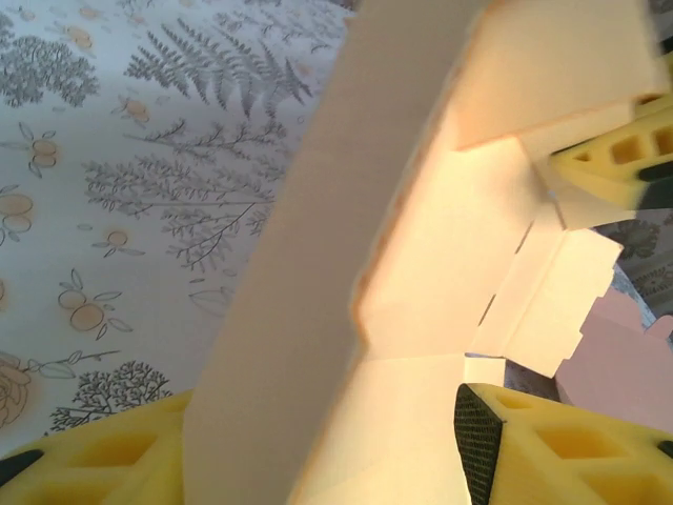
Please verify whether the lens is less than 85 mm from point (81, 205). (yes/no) no
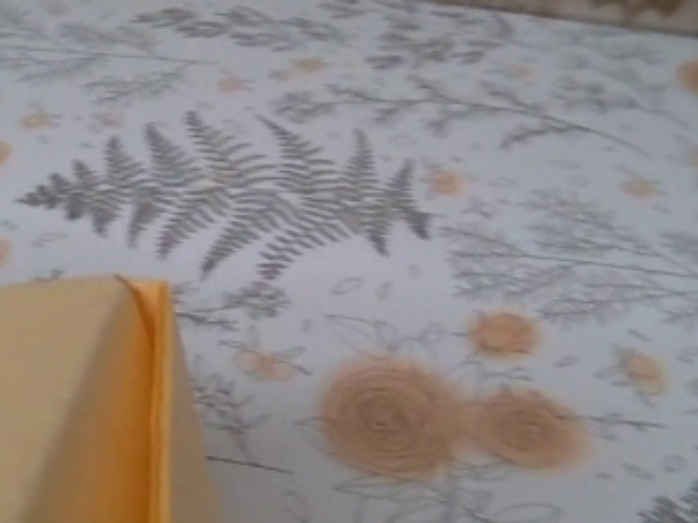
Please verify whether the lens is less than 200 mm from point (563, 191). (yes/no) no
